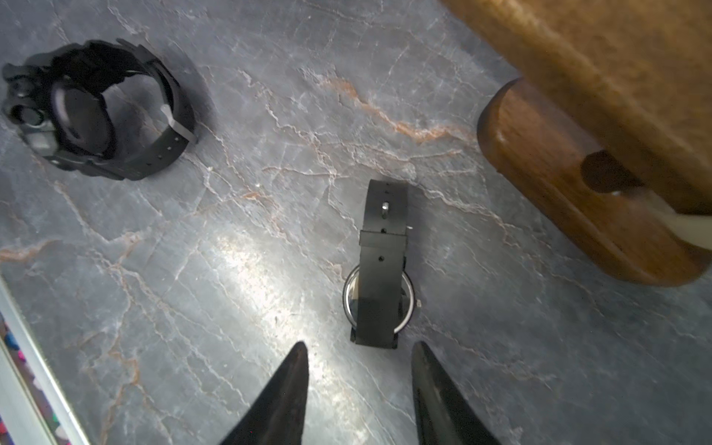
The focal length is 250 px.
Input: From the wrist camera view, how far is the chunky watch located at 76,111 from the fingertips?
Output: approx 19.1 centimeters
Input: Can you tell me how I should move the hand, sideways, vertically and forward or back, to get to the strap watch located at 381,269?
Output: That's 1.0 centimeters right, 1.5 centimeters up and 3.2 centimeters forward.
